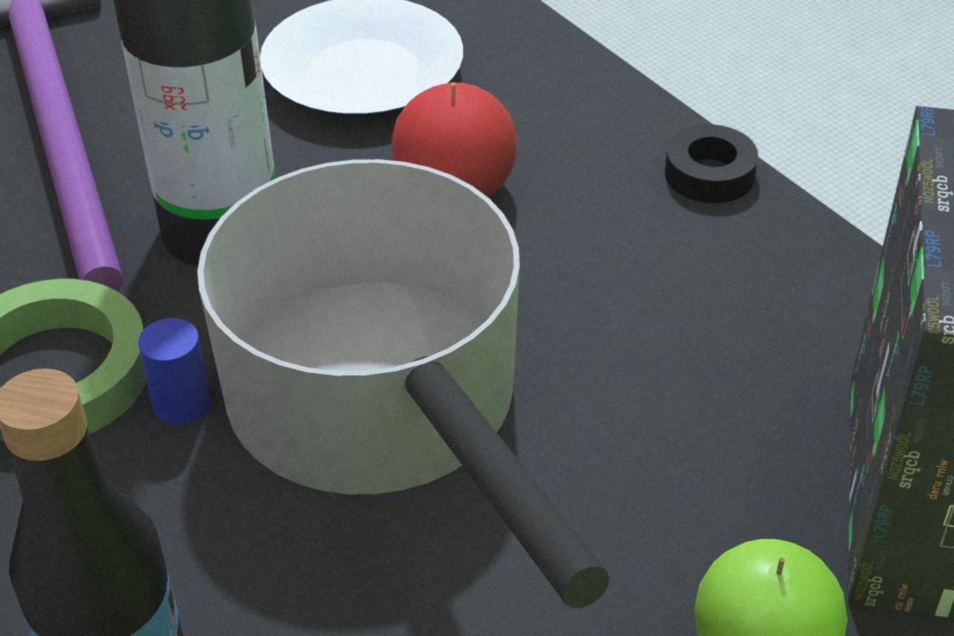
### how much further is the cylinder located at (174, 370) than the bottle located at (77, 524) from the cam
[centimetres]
24.2 cm

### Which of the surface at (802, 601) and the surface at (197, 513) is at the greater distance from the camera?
the surface at (197, 513)

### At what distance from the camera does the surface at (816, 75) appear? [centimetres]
256.2 cm

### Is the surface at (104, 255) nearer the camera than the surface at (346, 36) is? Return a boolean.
true

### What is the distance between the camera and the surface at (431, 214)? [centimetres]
88.0 cm

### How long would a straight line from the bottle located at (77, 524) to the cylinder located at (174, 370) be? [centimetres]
24.8 cm

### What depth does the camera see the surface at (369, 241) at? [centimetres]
90.5 cm

